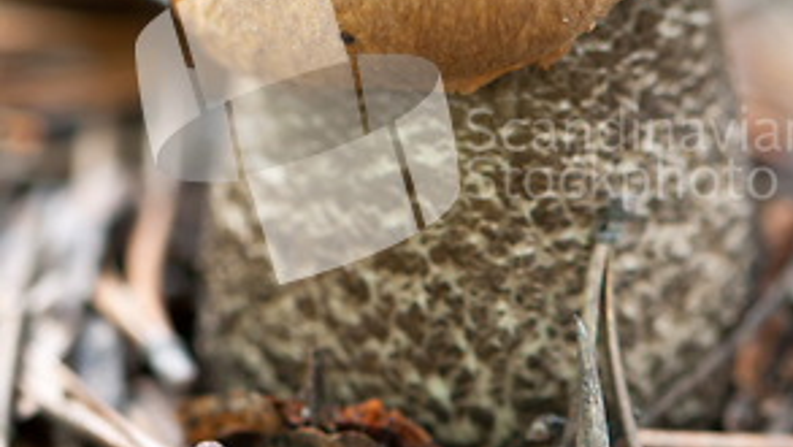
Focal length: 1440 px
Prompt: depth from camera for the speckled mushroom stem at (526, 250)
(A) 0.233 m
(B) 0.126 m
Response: (B) 0.126 m

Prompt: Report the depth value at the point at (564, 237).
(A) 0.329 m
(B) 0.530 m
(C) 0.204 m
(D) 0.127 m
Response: (D) 0.127 m

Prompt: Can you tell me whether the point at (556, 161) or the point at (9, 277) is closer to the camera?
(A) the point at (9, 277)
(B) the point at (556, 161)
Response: (B) the point at (556, 161)

